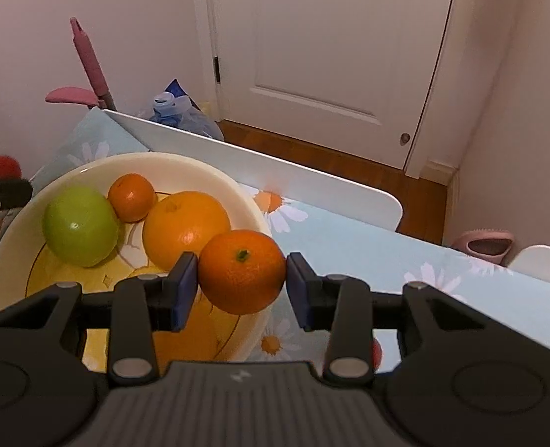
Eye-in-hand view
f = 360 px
Q1. The small mandarin located at (132,197) closer than 10 cm to the lens? Reply YES or NO.
A1. NO

Q2. Pixel (176,306) closer than 25 cm to the lens? Reply YES or NO.
A2. YES

Q3. Pixel (24,170) closer than 140 cm to the lens? Reply YES or NO.
A3. YES

